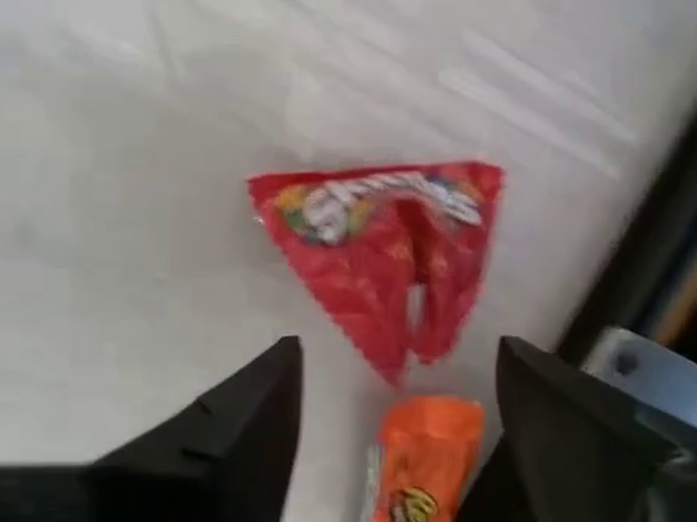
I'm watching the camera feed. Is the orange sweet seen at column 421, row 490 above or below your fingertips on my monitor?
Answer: Below.
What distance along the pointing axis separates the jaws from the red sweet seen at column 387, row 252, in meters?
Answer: 0.039 meters.
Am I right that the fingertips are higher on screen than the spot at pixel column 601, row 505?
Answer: Yes.
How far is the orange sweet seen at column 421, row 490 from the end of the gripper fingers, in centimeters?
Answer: 8.9 centimeters.
